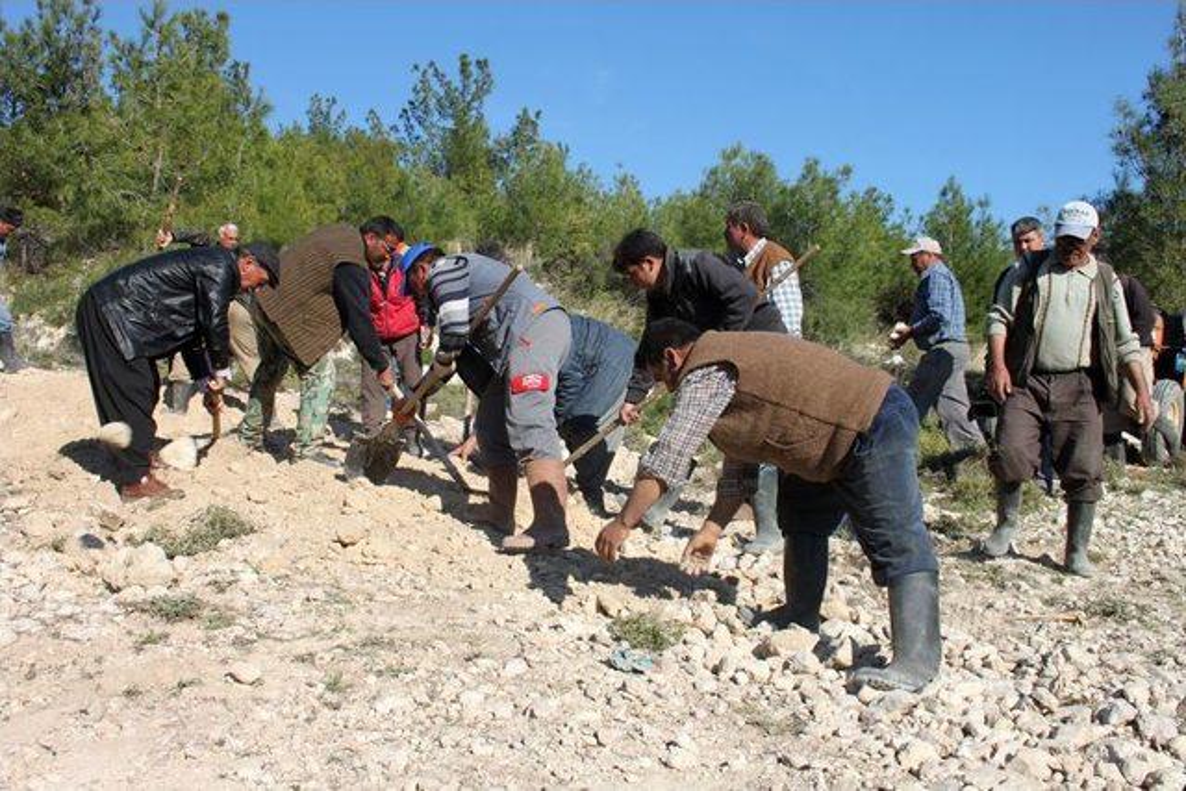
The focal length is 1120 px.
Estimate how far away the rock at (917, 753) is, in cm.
315.4
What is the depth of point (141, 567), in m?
4.383
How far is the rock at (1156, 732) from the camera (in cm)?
325.2
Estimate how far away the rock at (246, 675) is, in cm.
348.2
